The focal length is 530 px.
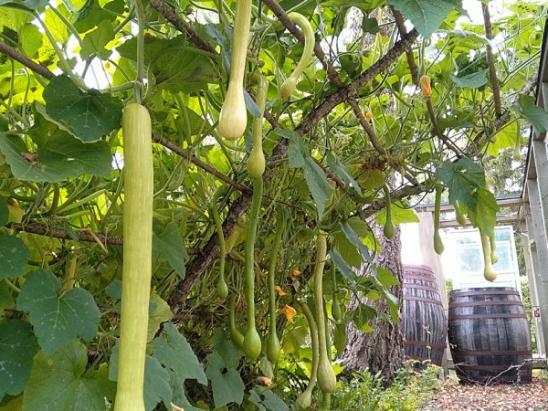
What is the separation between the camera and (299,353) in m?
1.52

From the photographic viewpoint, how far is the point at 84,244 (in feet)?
2.81

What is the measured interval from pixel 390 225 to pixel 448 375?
4086 millimetres

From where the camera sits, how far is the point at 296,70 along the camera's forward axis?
1.98 feet

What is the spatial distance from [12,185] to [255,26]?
15.8 inches

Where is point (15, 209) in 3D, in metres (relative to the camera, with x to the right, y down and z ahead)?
(-0.34, 0.01, 0.69)

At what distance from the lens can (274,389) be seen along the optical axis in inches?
56.0

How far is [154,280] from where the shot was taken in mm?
959

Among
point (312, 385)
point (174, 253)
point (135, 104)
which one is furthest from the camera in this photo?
point (312, 385)

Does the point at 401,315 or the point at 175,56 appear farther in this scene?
the point at 401,315

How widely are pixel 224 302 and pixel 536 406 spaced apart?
257cm

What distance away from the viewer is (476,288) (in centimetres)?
431

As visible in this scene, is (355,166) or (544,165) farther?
(544,165)

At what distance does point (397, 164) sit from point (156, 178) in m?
0.54

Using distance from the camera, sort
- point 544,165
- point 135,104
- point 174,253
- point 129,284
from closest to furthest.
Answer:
point 129,284 < point 135,104 < point 174,253 < point 544,165

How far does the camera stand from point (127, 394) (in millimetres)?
320

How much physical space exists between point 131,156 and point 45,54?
0.78 meters

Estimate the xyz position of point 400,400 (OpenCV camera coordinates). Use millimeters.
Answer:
(584, 901, 2459)

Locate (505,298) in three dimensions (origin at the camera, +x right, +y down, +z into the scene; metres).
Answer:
(1.80, 0.72, 4.15)

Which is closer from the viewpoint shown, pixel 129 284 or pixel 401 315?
pixel 129 284

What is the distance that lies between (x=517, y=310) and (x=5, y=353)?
4.21 m

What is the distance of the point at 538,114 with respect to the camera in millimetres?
1233

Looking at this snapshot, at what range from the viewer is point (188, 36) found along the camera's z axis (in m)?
0.67
